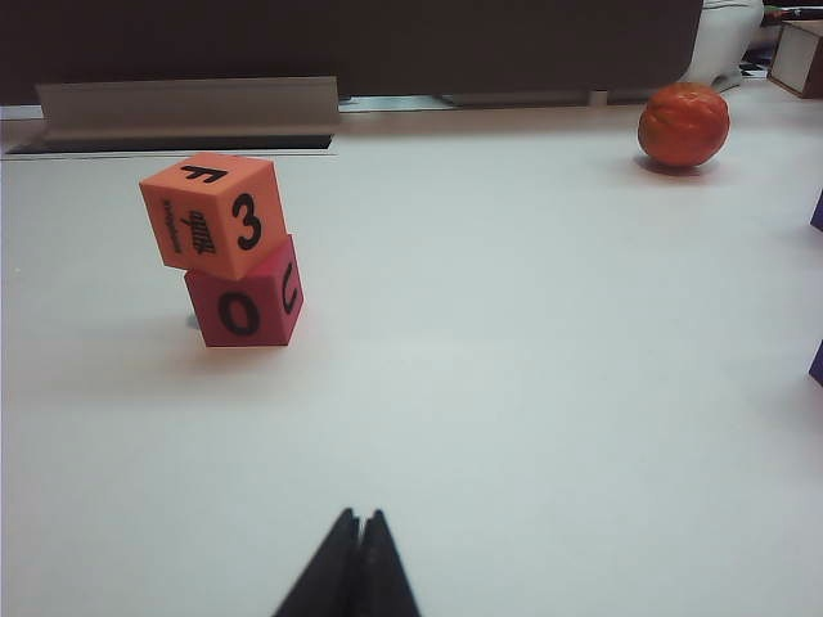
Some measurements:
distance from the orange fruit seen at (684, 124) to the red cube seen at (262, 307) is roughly 40.1 cm
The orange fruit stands 7.1 cm high.
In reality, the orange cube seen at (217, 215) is 7.0 cm wide.
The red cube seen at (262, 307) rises 5.0 cm from the tabletop.
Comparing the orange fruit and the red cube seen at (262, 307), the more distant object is the orange fruit.
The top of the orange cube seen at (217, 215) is 10.1 cm above the tabletop.
